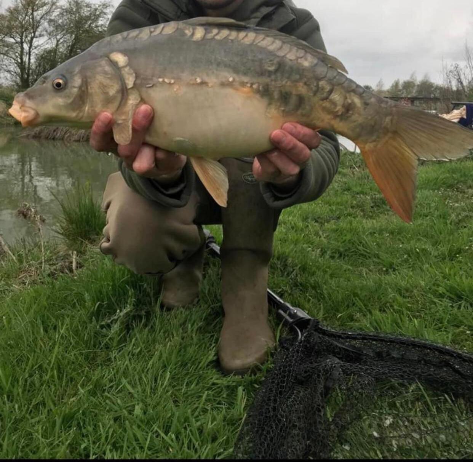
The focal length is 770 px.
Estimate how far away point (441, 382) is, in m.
1.167
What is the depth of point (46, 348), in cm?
129.3
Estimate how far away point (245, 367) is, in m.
1.300
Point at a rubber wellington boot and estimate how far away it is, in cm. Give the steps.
Position in the image: (244, 312)
Endpoints: (243, 373), (245, 250)
Apparent size = √((245 - 243)² + (373 - 250)²) = 123 px
Actual size ≈ 22.2 cm
Distance = focal length · actual size / apparent size = 770 · 22.2 / 123 = 139.0 cm
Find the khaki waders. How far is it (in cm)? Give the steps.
Position in the image: (185, 250)
Endpoints: (113, 174), (272, 333)
Apparent size = √((272 - 113)² + (333 - 174)²) = 225 px
Actual size ≈ 41.4 cm
Distance = focal length · actual size / apparent size = 770 · 41.4 / 225 = 141.7 cm
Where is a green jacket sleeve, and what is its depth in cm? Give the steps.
Position in the image: (329, 141)
Endpoints: (305, 202), (310, 15)
Apparent size = √((310 - 305)² + (202 - 15)²) = 187 px
Actual size ≈ 34.2 cm
Distance = focal length · actual size / apparent size = 770 · 34.2 / 187 = 140.8 cm
